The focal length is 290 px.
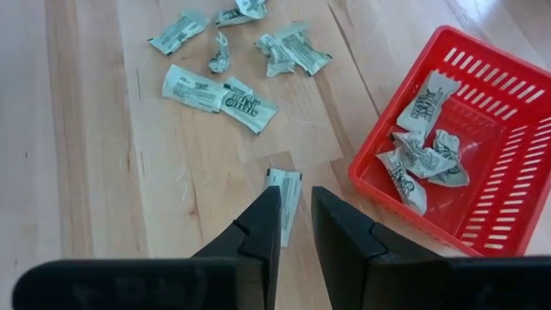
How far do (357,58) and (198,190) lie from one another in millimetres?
195

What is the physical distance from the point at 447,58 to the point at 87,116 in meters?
0.326

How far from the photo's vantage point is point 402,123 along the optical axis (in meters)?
0.251

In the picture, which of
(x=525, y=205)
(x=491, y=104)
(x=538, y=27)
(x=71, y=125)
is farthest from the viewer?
(x=538, y=27)

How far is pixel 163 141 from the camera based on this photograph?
261mm

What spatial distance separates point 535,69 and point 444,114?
0.067 metres

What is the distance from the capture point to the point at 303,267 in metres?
0.224

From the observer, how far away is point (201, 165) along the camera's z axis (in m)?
0.253

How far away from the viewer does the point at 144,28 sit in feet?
0.993

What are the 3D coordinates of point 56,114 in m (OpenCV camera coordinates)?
(-0.209, -0.039, 0.273)

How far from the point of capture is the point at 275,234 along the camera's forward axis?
71 millimetres

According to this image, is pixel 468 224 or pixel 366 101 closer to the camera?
pixel 468 224

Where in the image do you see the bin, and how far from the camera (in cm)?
(489, 146), 24.8 cm

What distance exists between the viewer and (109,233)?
236 millimetres

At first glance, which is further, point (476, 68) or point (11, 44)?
point (11, 44)

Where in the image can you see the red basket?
[515,186]

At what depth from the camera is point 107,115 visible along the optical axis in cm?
27.1

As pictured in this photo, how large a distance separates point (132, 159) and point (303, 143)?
0.501ft

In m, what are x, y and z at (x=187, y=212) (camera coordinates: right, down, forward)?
(-0.073, 0.047, 0.240)
